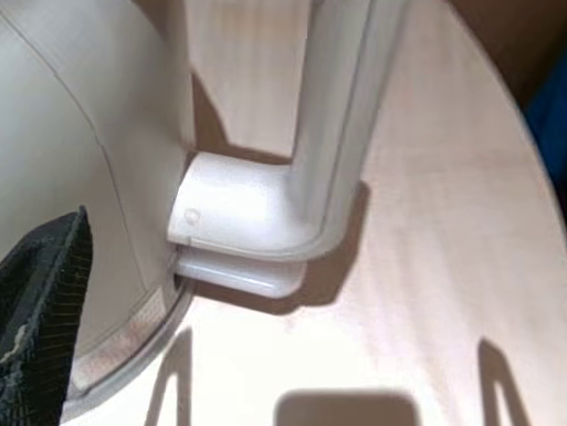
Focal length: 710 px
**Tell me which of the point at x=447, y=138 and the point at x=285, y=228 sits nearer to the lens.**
the point at x=285, y=228

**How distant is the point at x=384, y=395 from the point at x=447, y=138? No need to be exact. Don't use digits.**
eleven centimetres

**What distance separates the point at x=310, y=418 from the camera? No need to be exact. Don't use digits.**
twenty-three centimetres

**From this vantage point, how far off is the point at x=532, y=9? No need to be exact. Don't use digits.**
sixty-three centimetres

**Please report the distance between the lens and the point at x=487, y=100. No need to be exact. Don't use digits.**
twenty-nine centimetres

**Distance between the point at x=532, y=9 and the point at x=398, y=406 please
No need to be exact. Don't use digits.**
fifty centimetres

